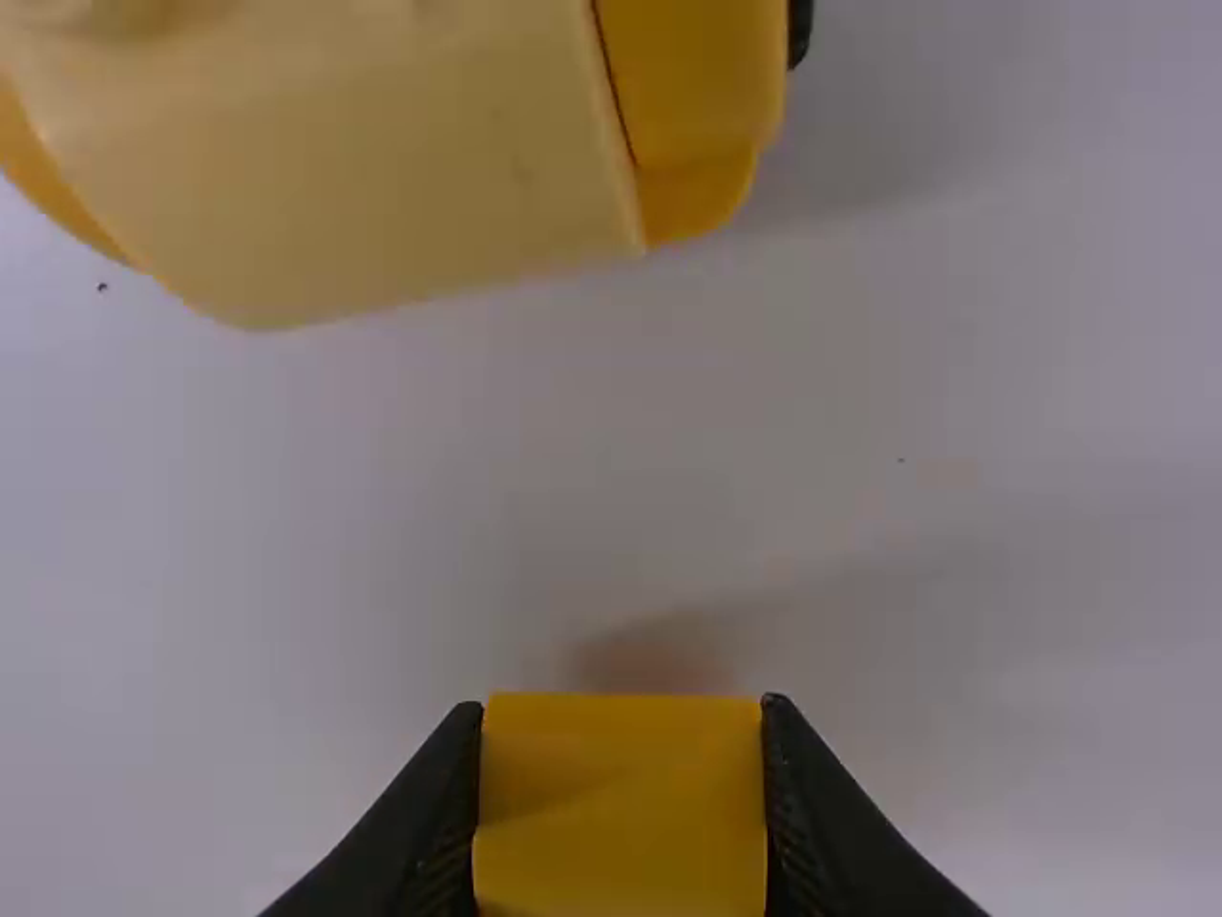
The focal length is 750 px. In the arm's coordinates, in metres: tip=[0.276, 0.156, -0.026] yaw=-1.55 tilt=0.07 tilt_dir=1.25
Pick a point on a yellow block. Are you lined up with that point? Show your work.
Yellow block: at (621, 812)
Where the gripper would land: (618, 742)
Error right in the picture ~ 0.001 m
Error up in the picture ~ 0.002 m
Picture right, in the arm's axes = (cos(yaw), sin(yaw)) = (cos(-1.55), sin(-1.55)) = (0.021, -1.000)
Picture up, in the arm's axes = (-sin(yaw), cos(yaw)) = (1.000, 0.021)
Move = error right * picture right + error up * picture up = 0.001 * (0.021, -1.000) + 0.002 * (1.000, 0.021) = (0.002, -0.001) m
Goal = tip + move = (0.276, 0.156) + (0.002, -0.001) = (0.278, 0.155) m
Distance to move = sqrt(0.002**2 + (-0.001)**2) = 0.002 m
Lined up (within 0.02 m)? 0.002 < 0.02, so yes
